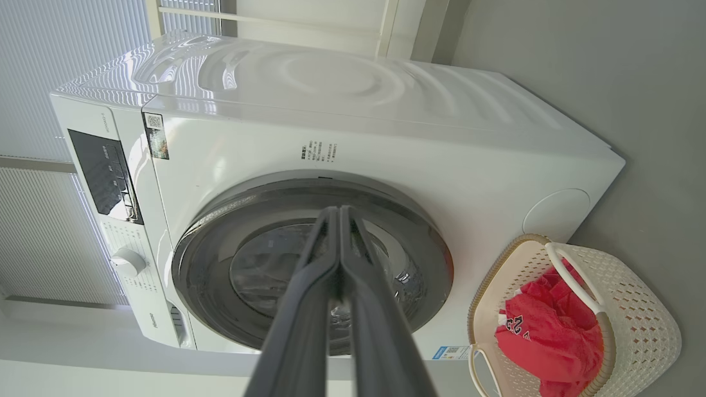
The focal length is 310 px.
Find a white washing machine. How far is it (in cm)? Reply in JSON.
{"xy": [234, 132], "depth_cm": 41.9}
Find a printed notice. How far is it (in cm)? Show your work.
Pixel: (319, 150)
Edges: (301, 149), (336, 153)
Size in the image = √((336 − 301)² + (153 − 149)²) = 35 px
Physical size ≈ 4.7 cm
Depth = focal length × physical size / size in the image = 310 × 4.7 / 35 = 41.6 cm
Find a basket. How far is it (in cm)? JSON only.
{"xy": [639, 327], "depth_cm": 36.1}
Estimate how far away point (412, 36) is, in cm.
120.7
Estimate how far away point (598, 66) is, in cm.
57.1
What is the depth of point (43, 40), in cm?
117.2
